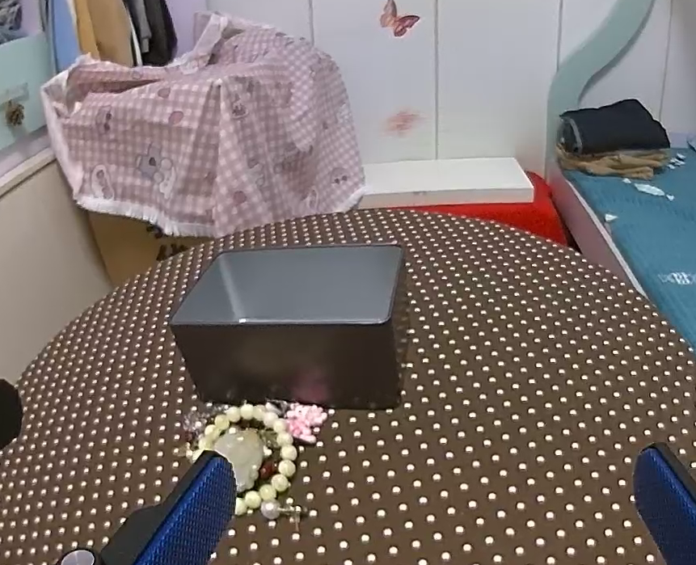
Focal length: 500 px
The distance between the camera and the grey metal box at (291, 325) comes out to 29 cm.
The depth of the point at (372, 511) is 25 cm.
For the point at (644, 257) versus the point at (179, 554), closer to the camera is the point at (179, 554).
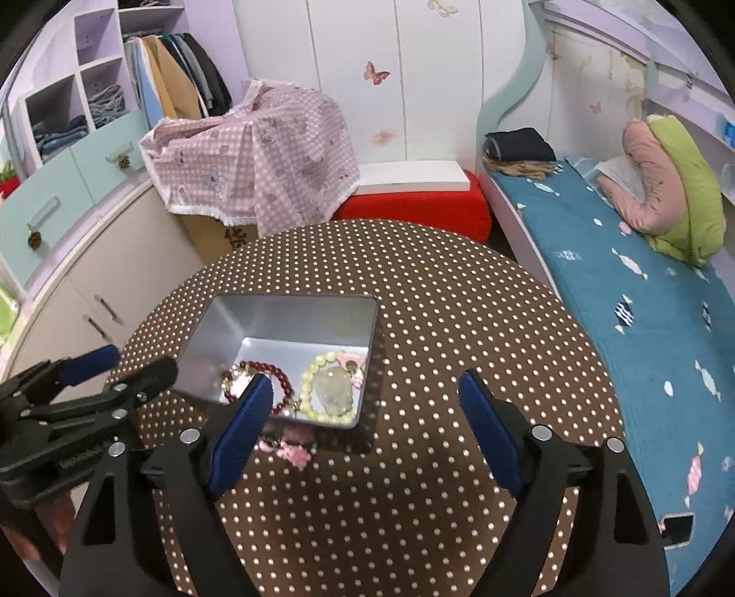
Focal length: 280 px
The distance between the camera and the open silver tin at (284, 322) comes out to 24 cm.
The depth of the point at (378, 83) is 109 cm.
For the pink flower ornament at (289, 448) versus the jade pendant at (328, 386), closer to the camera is the pink flower ornament.
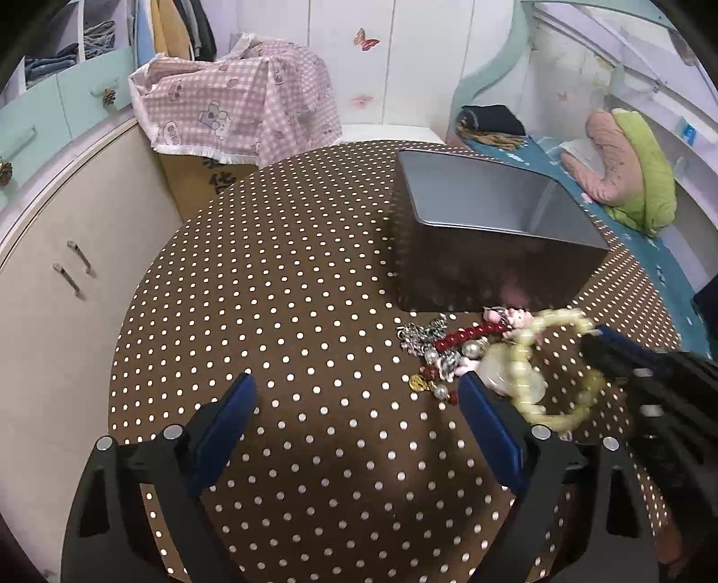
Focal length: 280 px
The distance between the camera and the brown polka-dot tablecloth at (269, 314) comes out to 17 cm.
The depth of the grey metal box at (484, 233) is 13 cm.
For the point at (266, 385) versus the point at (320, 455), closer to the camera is the point at (320, 455).
